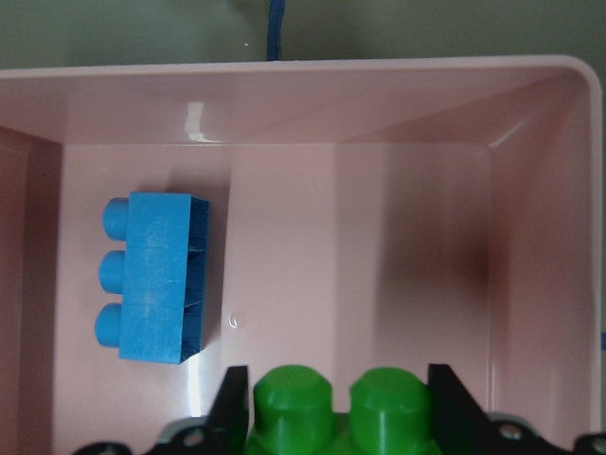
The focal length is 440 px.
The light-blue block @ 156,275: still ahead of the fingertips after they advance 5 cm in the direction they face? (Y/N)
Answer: Y.
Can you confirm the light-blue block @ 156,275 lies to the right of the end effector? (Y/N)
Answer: N.
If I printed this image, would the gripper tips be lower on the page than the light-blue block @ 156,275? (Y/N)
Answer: Y.
